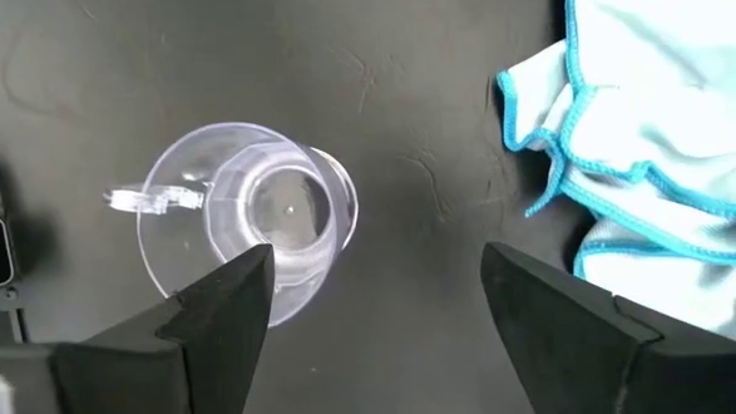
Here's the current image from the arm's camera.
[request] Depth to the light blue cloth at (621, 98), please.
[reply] I'd estimate 0.156 meters.
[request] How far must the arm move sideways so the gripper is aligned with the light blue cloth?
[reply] My estimate is 0.099 meters to the right.
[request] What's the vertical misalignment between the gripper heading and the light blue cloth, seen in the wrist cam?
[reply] Roughly 0.034 meters up.
